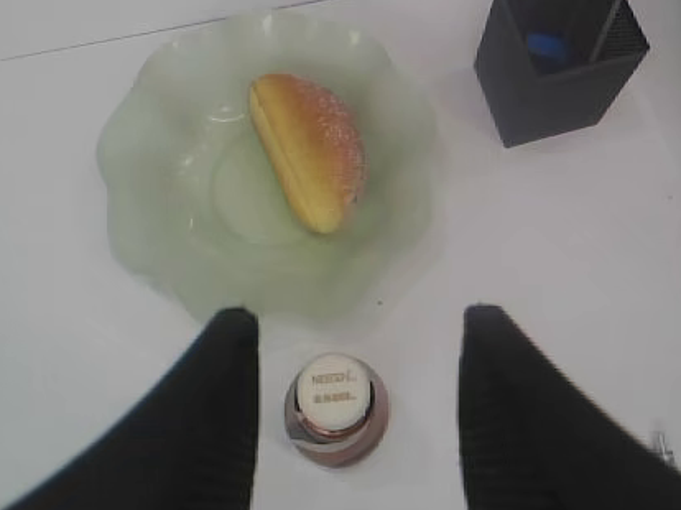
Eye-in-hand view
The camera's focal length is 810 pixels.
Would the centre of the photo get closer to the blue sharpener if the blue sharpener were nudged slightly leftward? yes
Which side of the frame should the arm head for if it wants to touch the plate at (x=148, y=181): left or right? left
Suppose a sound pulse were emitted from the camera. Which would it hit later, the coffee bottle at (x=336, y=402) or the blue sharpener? the blue sharpener
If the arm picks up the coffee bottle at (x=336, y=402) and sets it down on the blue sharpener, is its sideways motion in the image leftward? no
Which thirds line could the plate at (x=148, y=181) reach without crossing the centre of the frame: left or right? left
